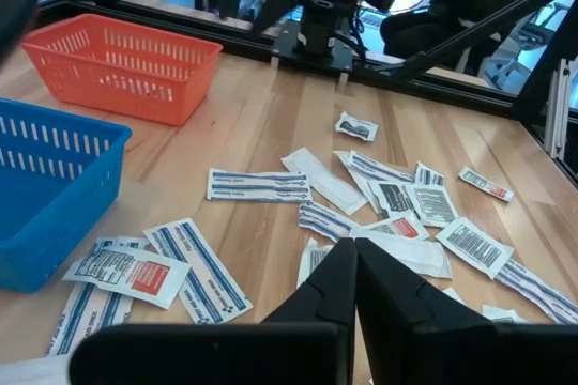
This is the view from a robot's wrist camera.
Question: Work out how far the orange tray near (121, 67) is from the camera's viewpoint. Use inches.
Answer: about 12 inches

Question: I'd like to know the distance between the orange tray near (121, 67) and the red-printed packet near (131, 272). Use inches.
Answer: about 8 inches

